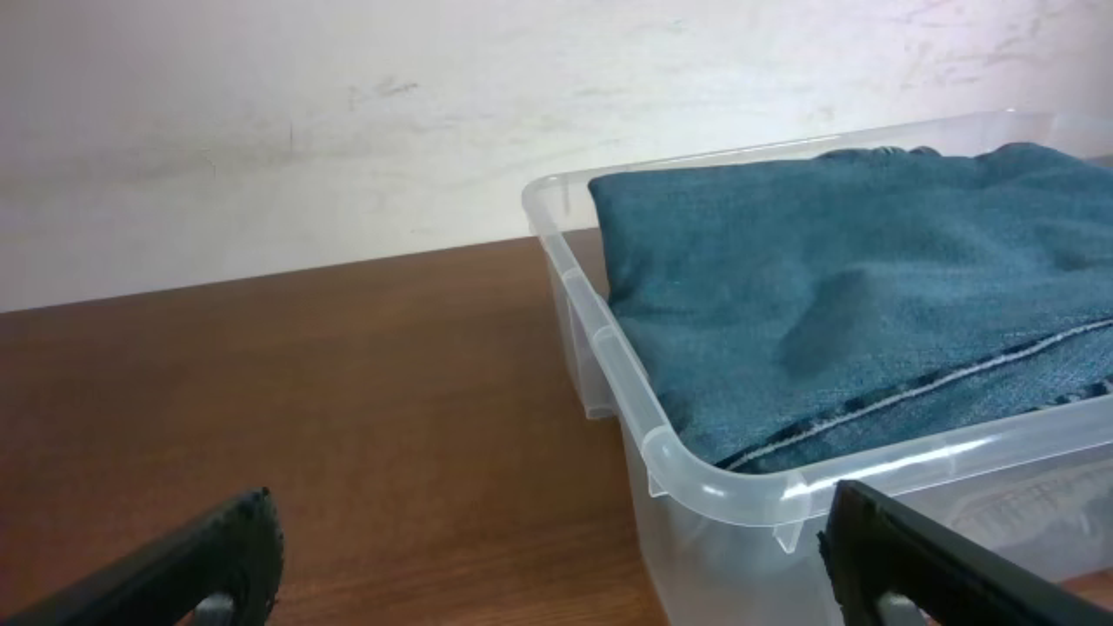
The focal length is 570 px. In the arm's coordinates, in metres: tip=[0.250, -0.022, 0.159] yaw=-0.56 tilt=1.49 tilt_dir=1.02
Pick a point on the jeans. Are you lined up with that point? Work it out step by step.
Jeans: pixel (835, 296)
Spot straight below the gripper: below the picture
Offset right in the picture ≈ 0.125 m
Offset up in the picture ≈ 0.167 m
Picture right, in the arm's axes = (cos(yaw), sin(yaw)) = (cos(-0.56), sin(-0.56)) = (0.847, -0.531)
Picture up, in the arm's axes = (-sin(yaw), cos(yaw)) = (0.531, 0.847)
Move = offset right × picture right + offset up × picture up = 0.125 × (0.847, -0.531) + 0.167 × (0.531, 0.847) = (0.195, 0.075) m
Goal = tip + move = (0.250, -0.022) + (0.195, 0.075) = (0.445, 0.053) m
Length of the move = √(0.195² + 0.075²) = 0.209 m
Lined up (within 0.02 m)? 0.209 ≥ 0.02, so no
